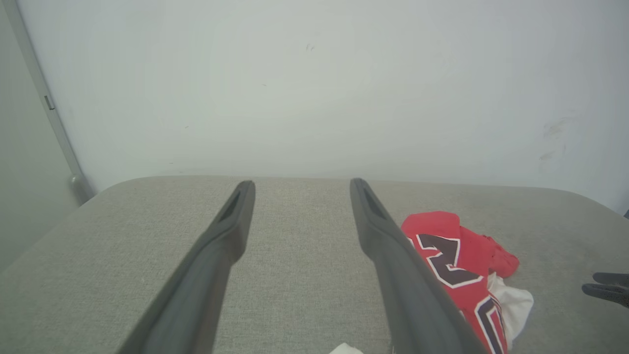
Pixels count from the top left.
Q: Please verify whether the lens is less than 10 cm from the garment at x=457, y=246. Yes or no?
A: no
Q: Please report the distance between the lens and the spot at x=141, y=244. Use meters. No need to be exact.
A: 0.32 m
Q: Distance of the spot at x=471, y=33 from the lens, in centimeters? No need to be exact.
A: 55 cm
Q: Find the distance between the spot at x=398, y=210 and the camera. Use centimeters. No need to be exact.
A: 42 cm
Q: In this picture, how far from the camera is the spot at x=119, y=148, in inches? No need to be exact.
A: 26 in
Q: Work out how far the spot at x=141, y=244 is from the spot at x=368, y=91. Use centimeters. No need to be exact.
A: 56 cm
